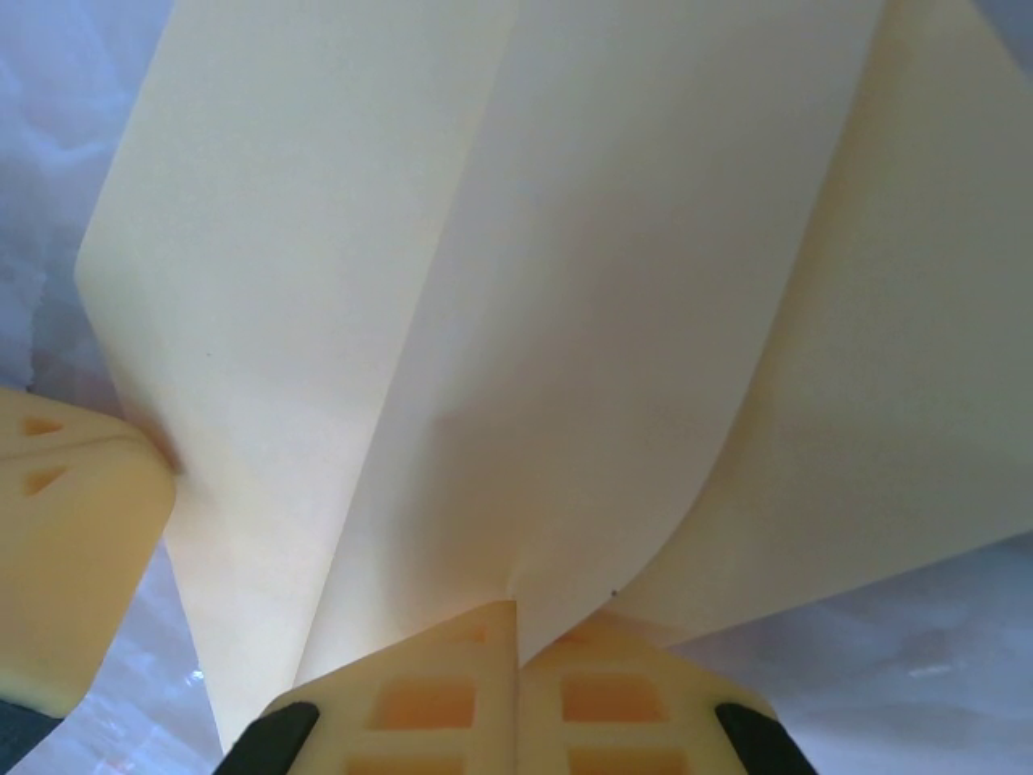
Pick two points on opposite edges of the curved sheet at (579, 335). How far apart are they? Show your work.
Physical size ≈ 3.5 cm
Edge pixels: (429, 284), (743, 392)
Size in pixels = sqrt((743 - 429)^2 + (392 - 284)^2) = 332 px
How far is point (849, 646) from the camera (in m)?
0.073
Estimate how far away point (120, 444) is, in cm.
9.9
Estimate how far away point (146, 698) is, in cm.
16.3
